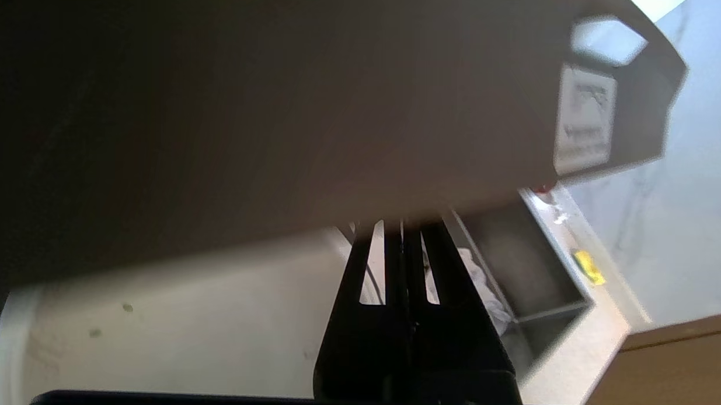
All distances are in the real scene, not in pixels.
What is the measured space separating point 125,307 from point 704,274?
1040 millimetres

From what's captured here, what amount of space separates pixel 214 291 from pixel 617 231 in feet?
2.987

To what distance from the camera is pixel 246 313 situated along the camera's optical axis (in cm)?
37.6

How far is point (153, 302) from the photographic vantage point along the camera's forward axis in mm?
338

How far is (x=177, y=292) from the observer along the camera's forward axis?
35.1 centimetres

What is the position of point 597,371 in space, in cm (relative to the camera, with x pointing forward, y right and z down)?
(71.7, 45.4, 32.4)

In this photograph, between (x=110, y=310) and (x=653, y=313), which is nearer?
(x=110, y=310)

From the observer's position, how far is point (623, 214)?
0.875m

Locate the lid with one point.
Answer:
(334,109)

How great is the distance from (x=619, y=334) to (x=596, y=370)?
147mm

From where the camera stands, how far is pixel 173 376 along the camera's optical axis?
1.045ft

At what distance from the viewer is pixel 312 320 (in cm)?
37.3

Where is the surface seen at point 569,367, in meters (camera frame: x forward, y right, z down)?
(0.687, 0.383, 0.304)

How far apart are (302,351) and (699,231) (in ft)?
2.784

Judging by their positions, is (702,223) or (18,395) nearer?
(18,395)

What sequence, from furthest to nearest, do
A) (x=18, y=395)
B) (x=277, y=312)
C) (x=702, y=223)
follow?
(x=702, y=223) > (x=277, y=312) > (x=18, y=395)

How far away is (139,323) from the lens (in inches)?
12.76

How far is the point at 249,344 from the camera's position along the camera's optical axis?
36.3 cm
